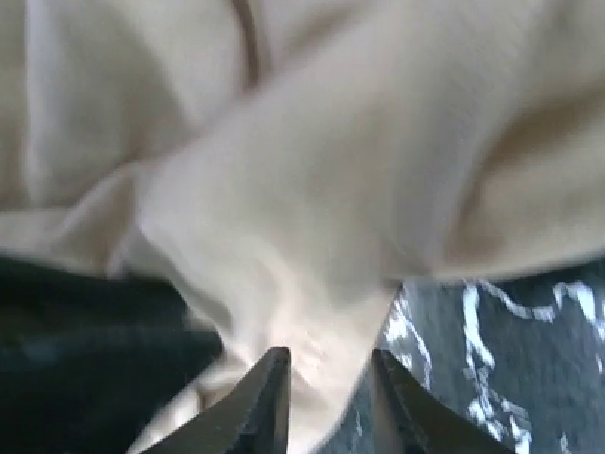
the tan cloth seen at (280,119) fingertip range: 66 mm
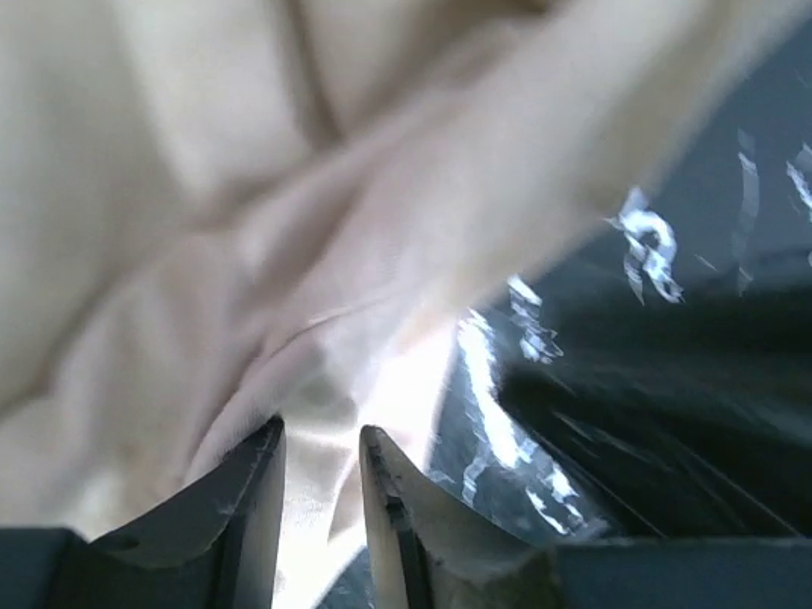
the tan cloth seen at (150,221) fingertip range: 66 mm
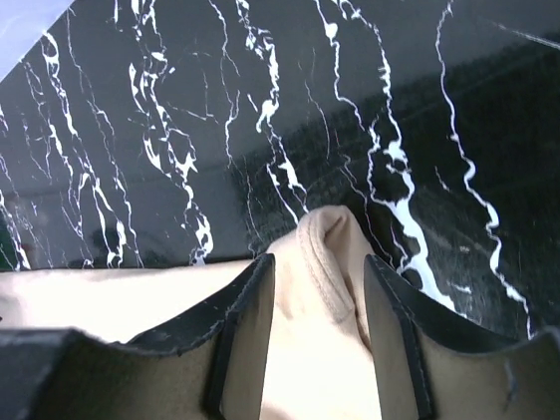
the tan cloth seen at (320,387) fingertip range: 119 mm
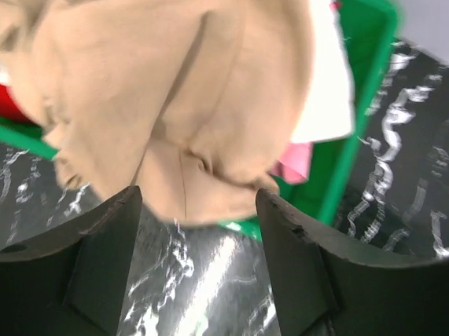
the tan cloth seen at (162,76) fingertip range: 72 mm
